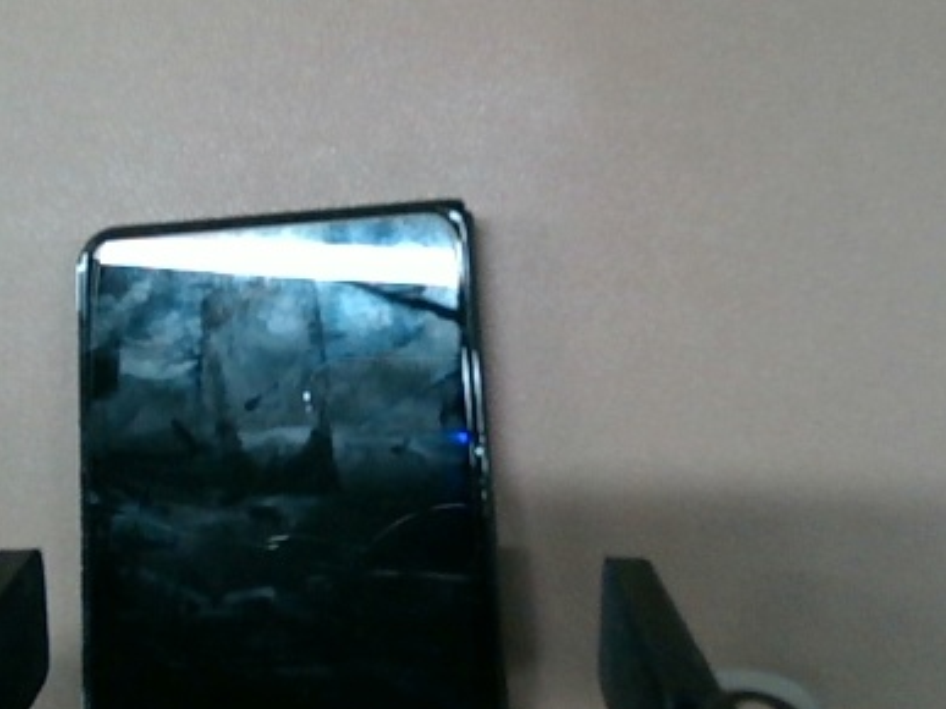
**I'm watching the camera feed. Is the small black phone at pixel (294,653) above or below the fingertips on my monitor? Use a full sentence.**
In the frame, the small black phone at pixel (294,653) is below the fingertips.

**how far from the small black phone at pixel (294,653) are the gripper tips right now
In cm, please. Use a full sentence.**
Measured from the fingertips, the small black phone at pixel (294,653) is 1.4 cm away.

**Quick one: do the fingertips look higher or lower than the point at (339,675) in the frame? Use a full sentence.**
In the frame, the fingertips appear higher than the point at (339,675).

